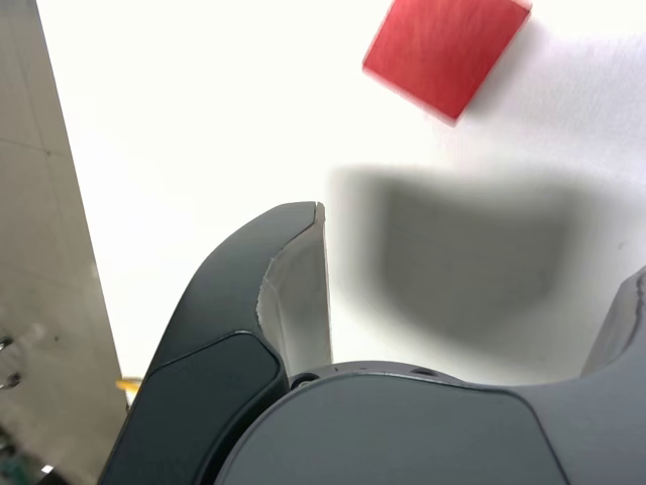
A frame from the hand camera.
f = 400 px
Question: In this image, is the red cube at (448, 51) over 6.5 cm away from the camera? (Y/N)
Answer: Y

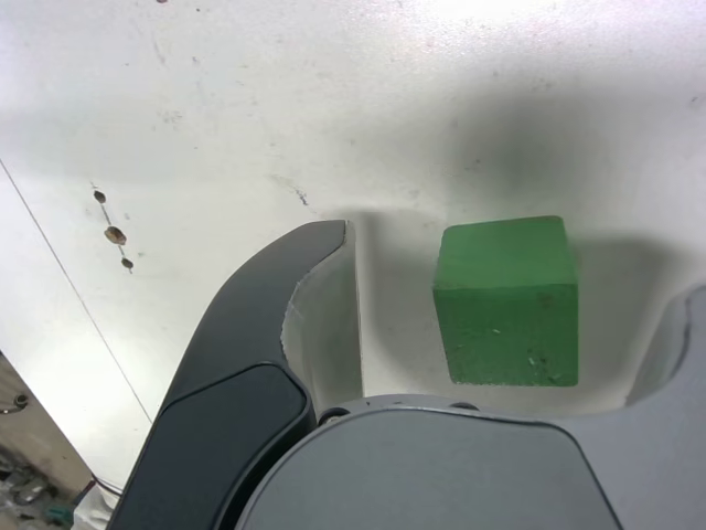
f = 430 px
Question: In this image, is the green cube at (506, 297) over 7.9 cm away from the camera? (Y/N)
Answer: Y

